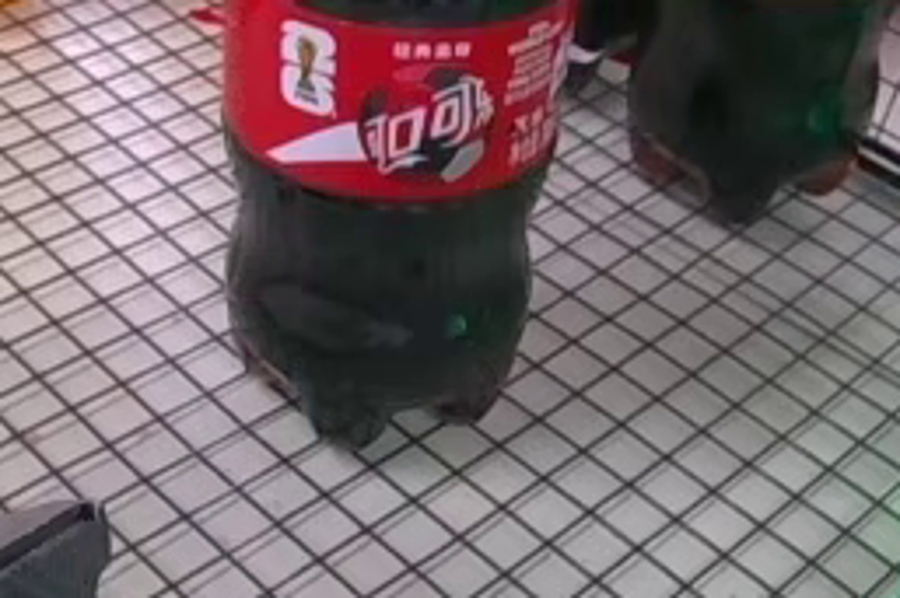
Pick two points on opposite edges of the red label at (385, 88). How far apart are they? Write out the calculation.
True size: about 5.7 cm
Edges: (226, 74), (558, 105)
Size in the image = sqrt((558 - 226)^2 + (105 - 74)^2) = 333 px
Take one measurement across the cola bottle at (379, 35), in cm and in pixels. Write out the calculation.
True size: about 5.7 cm
Edges: (224, 38), (567, 33)
Size in the image = sqrt((567 - 224)^2 + (38 - 33)^2) = 343 px
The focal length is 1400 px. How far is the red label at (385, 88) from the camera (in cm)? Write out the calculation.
Depth = focal length * true size / size in the image = 1400 * 5.7 / 333 = 24.0 cm
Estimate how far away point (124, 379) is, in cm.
29.8
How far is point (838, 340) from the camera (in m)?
0.335
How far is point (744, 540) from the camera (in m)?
0.287
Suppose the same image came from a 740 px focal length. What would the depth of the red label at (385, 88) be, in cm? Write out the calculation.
Depth = focal length * true size / size in the image = 740 * 5.7 / 333 = 12.7 cm
